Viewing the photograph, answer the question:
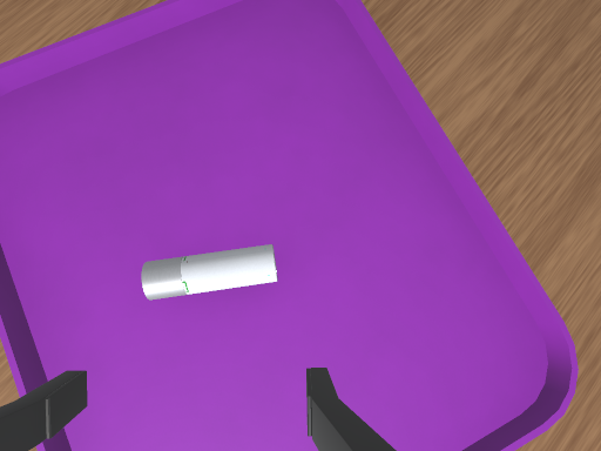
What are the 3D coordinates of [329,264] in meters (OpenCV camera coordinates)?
(0.017, 0.023, 0.219)

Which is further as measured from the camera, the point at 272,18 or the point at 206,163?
the point at 272,18

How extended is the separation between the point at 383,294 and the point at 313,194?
72 millimetres

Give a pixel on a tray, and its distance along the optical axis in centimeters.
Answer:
[247, 169], 23.1 centimeters

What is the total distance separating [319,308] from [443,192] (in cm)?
10.5

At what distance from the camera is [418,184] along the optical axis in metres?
0.232

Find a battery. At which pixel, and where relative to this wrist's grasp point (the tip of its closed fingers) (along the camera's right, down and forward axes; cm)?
(209,271), offset (-1.1, -3.2, 6.4)

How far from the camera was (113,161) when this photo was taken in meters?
0.229

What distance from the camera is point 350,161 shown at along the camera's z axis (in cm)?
23.4

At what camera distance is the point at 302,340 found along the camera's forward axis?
210 millimetres

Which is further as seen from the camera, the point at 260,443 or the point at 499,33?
the point at 499,33

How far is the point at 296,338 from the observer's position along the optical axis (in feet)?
0.688

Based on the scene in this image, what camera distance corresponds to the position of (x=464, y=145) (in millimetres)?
243

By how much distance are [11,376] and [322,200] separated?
19.9 cm

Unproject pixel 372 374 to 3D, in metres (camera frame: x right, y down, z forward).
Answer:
(0.040, 0.082, 0.207)

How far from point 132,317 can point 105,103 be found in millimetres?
136

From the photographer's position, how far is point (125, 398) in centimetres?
20.0

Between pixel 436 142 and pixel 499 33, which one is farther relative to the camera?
pixel 499 33

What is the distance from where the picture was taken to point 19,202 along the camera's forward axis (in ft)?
0.727
